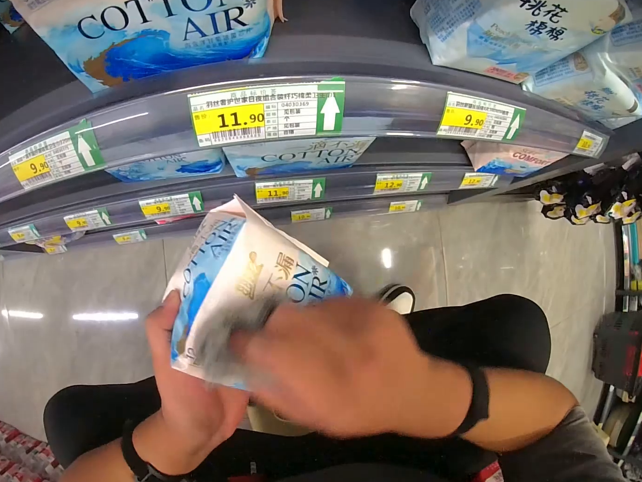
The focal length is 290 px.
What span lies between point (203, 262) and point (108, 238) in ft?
2.22

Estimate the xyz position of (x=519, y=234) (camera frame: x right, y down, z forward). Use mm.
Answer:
(761, -22, 900)

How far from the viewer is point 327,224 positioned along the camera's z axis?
2.588 ft

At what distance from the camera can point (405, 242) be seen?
2.632 ft

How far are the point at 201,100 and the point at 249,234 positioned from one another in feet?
0.29

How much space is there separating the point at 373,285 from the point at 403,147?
18.46 inches

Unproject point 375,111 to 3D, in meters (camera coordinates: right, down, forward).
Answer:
(0.037, -0.088, 0.177)

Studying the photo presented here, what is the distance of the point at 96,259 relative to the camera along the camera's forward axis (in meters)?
0.63

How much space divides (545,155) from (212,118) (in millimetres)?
442

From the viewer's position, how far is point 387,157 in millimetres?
387

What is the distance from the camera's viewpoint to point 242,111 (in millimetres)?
153

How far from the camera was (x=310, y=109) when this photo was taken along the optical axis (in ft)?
0.53

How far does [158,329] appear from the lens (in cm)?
17.2

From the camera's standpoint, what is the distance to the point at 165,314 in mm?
178

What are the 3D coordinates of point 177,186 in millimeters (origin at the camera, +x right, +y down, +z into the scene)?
(-191, -73, 342)

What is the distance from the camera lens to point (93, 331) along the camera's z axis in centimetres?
63.0
